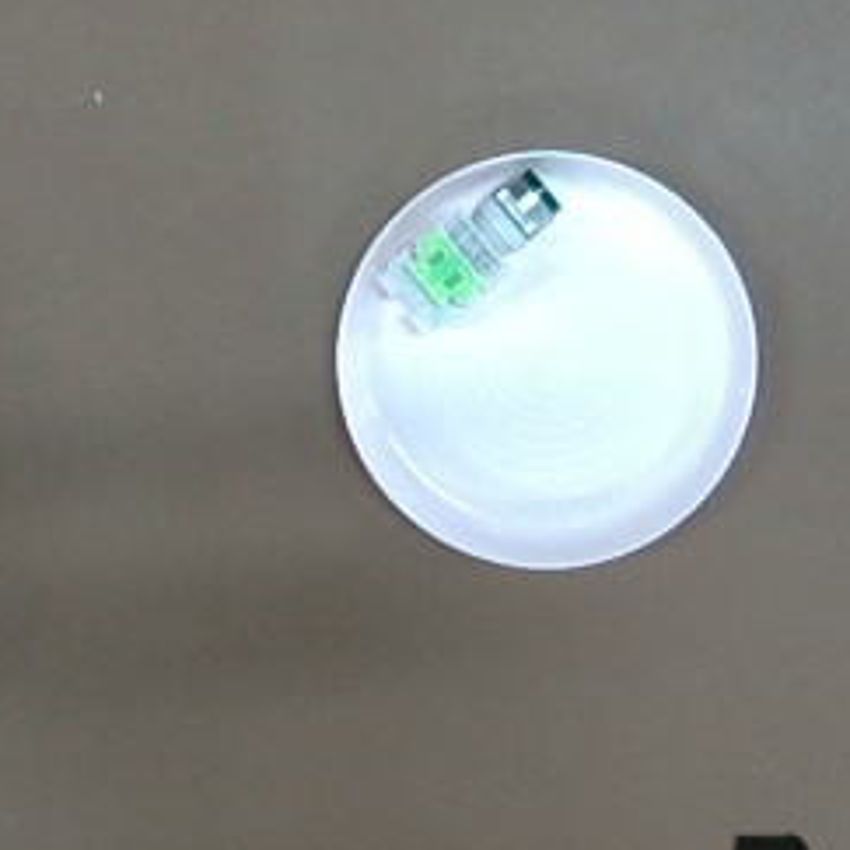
Question: How wide is the pink plate near (x=578, y=470) from the gripper's point of view, in cm? Round it. Tell me briefly.
Answer: Around 19 cm across.

Question: For this image, determine the depth of the green component near (x=456, y=267). Give it in cm. Round it. Tell me briefly.
Answer: Its depth is about 58 cm.

